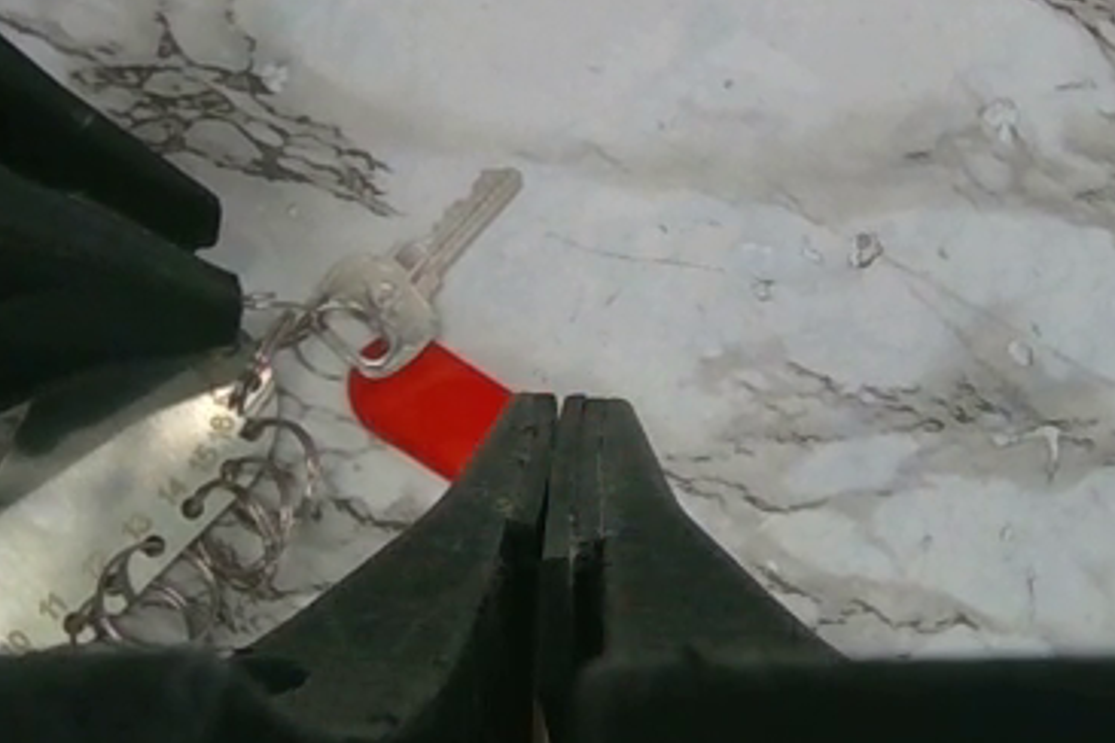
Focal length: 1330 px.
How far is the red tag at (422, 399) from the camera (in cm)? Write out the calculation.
Actual size ≈ 2.1 cm
Edge pixels: (394, 444), (451, 354)
Size in pixels = sqrt((451 - 394)^2 + (444 - 354)^2) = 107 px
Distance from the camera = focal length * actual size / size in pixels = 1330 * 2.1 / 107 = 26.1 cm
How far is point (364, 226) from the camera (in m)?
0.274
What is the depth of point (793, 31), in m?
0.296
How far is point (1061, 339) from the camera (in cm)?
29.4
